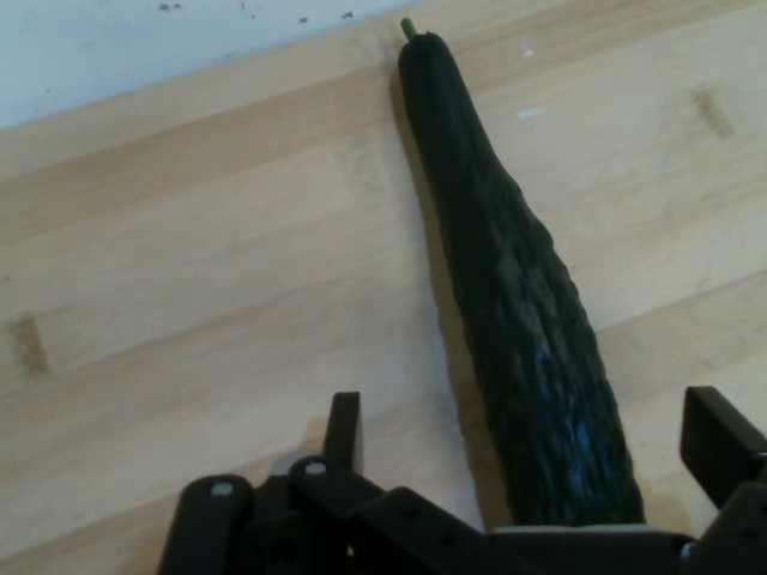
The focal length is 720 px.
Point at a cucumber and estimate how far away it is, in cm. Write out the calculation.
Pixel: (549, 400)
Opposite edges: (453, 290), (560, 261)
Size in pixels = √((560 - 453)² + (290 - 261)²) = 111 px
Actual size ≈ 3.3 cm
Distance = focal length · actual size / size in pixels = 720 · 3.3 / 111 = 21.4 cm
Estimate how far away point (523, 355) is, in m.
0.201
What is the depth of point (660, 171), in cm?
26.0
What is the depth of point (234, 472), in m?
0.224
